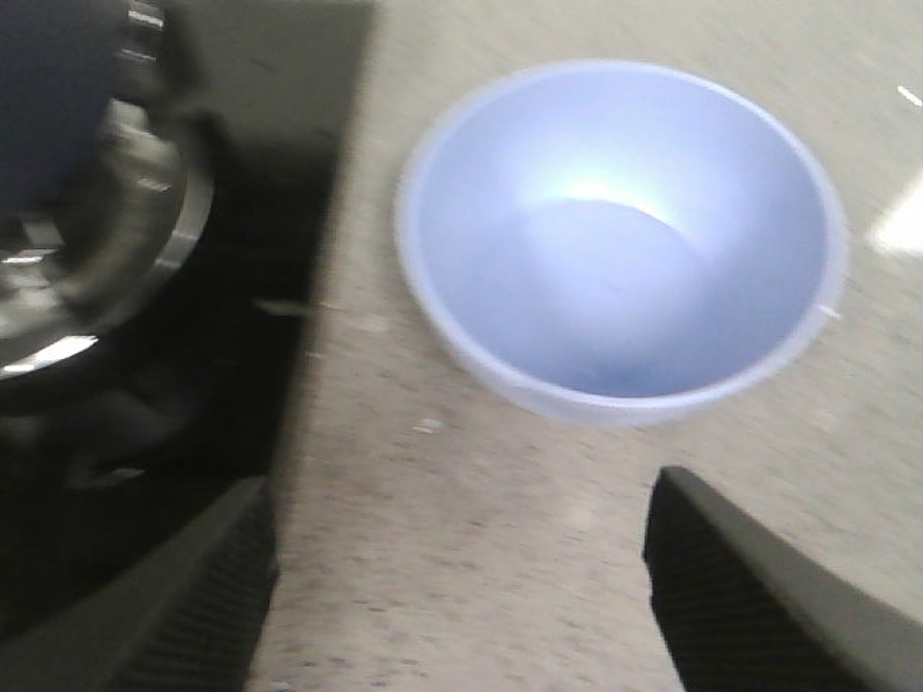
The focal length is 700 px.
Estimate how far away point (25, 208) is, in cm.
24.9
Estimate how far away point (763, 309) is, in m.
0.26
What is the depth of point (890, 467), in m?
0.28
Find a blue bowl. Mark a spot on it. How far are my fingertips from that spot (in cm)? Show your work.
Where the fingertips would meet: pixel (471, 522), depth ≈ 11.7 cm
Blue bowl: pixel (623, 238), depth ≈ 31.8 cm
Forward = object depth − fingertip depth = 31.8 − 11.7 = 20.1 cm
Right of the fingertips ≈ 7.0 cm
Down from the fingertips ≈ -7.3 cm
Total distance = √(forward² + right² + down²) = √(20.1² + 7.0² + (-7.3)²) = 22.5 cm
